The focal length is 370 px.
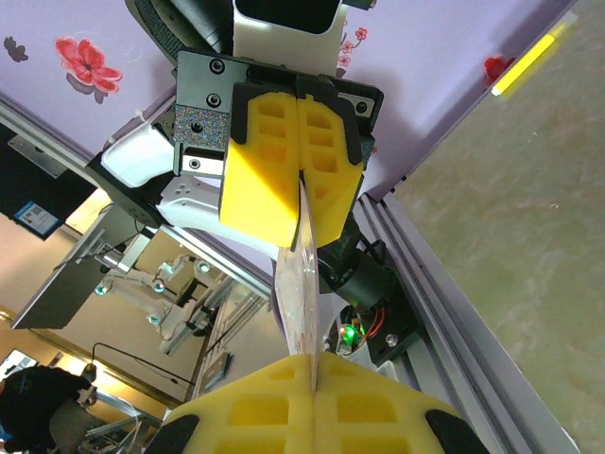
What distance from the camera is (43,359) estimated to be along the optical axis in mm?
3015

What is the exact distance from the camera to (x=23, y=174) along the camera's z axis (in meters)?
0.788

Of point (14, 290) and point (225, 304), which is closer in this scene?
point (225, 304)

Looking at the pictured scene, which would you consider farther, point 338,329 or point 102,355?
point 102,355

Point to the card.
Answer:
(302,285)

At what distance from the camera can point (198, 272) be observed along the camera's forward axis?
122.8 centimetres

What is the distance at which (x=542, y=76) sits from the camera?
1.592 ft

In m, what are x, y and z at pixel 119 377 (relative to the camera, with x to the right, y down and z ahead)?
(-1.609, 1.302, 3.164)

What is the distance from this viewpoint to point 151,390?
3.255m

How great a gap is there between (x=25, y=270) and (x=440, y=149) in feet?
11.546

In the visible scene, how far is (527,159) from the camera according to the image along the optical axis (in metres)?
0.405

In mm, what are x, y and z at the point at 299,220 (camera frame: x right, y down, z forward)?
(-2, -2, 117)

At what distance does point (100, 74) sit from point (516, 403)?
770mm

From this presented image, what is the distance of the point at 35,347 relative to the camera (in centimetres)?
301.1

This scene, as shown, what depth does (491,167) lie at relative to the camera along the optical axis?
0.453 metres

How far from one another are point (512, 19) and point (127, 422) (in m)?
3.868

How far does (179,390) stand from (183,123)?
368.1 cm

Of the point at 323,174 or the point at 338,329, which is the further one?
the point at 338,329
